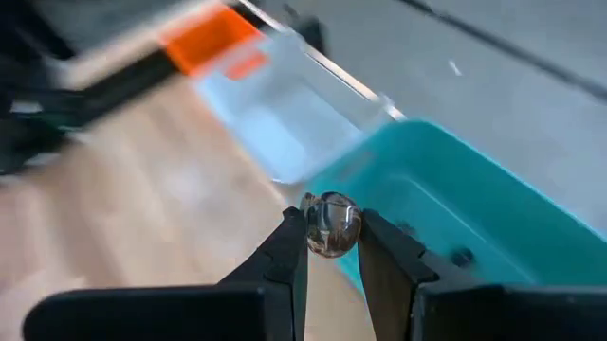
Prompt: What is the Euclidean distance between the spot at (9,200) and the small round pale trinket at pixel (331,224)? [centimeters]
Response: 50.6 centimeters

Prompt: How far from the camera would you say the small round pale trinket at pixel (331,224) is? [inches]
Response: 3.8 inches

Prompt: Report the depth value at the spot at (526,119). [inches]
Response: 53.0 inches

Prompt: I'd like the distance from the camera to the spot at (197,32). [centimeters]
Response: 46.9 centimeters

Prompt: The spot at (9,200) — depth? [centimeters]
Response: 40.1 centimeters

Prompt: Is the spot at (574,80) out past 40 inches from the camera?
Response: yes

